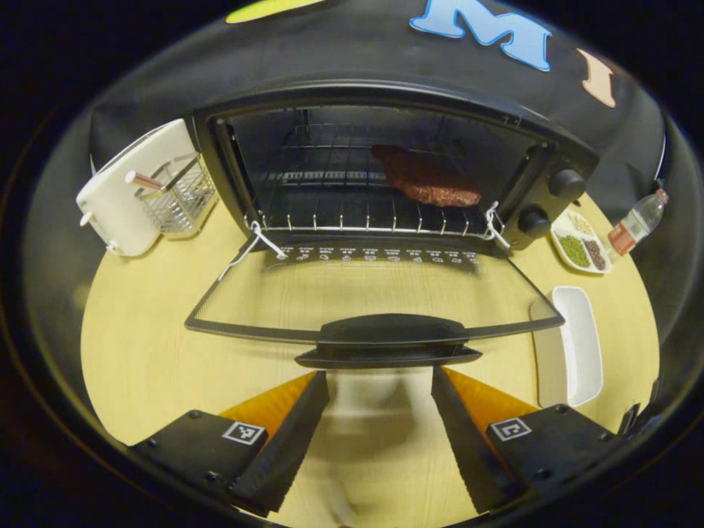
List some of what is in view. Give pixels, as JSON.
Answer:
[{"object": "wire basket", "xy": [179, 194]}, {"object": "wire rack", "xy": [343, 213]}, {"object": "black electric oven", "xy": [568, 158]}, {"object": "bottle", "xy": [638, 220]}, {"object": "door handle", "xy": [388, 341]}, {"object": "white toaster", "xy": [124, 191]}]

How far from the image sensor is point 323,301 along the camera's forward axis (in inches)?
8.84

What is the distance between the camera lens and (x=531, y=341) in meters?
0.191

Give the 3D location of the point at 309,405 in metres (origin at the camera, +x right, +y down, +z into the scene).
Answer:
(-0.025, 0.086, 0.104)

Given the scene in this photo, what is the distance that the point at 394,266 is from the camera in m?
0.249

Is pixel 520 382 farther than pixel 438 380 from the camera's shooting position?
Yes

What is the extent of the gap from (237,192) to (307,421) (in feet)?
0.696

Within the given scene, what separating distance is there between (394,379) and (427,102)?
24.5 centimetres

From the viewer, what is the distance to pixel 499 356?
0.186 m

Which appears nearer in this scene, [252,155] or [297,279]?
[252,155]

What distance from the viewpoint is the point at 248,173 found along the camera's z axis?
0.599 feet

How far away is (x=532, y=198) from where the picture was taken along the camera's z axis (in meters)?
0.172

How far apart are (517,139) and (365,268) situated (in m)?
0.209

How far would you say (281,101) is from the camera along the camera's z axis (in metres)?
0.115

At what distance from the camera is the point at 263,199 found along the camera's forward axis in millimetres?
226

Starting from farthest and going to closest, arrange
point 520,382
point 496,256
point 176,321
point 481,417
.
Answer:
1. point 496,256
2. point 176,321
3. point 520,382
4. point 481,417

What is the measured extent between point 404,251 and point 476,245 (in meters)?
0.088

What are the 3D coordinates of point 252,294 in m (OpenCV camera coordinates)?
(-0.104, 0.035, 0.228)
